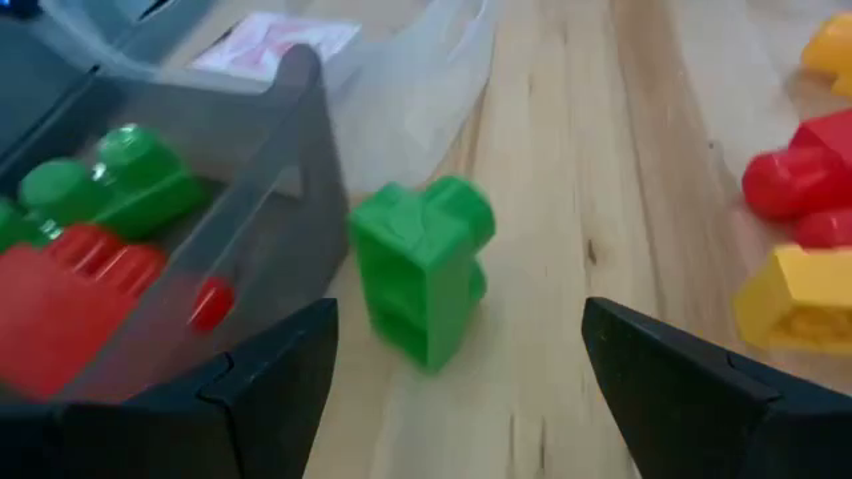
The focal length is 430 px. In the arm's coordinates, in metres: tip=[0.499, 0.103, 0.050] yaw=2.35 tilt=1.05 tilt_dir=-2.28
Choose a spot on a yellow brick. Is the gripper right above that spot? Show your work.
Yellow brick: at (794, 300)
Where the gripper would land: (480, 395)
Error right in the image ≈ 0.095 m
Error up in the image ≈ 0.012 m
Image right, in the arm's axes = (cos(yaw), sin(yaw)) = (cos(2.35), sin(2.35)) = (-0.703, 0.711)
Image up, in the arm's axes = (-sin(yaw), cos(yaw)) = (-0.711, -0.703)
Move = error right × image right + error up × image up = 0.095 × (-0.703, 0.711) + 0.012 × (-0.711, -0.703) = (-0.075, 0.059) m
Goal = tip + move = (0.499, 0.103) + (-0.075, 0.059) = (0.424, 0.162) m
Distance to move = √((-0.075)² + 0.059²) = 0.095 m
Lined up (within 0.02 m)? 0.095 ≥ 0.02, so no
